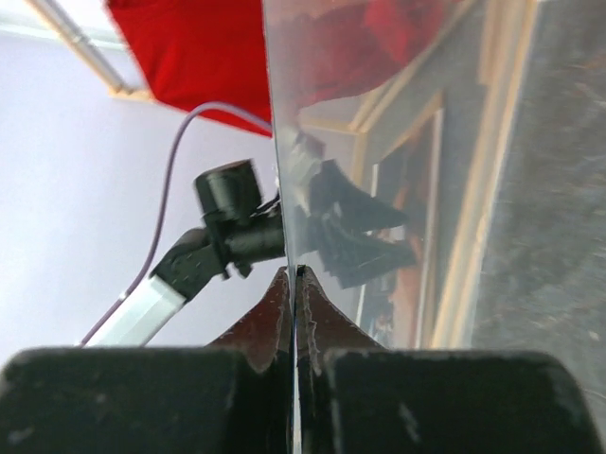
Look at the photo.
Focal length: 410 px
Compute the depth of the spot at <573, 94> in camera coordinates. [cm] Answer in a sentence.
The spot at <573, 94> is at a depth of 29 cm.
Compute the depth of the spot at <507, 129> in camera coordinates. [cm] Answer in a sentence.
In camera coordinates, the spot at <507, 129> has a depth of 37 cm.
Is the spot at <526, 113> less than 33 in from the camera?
yes
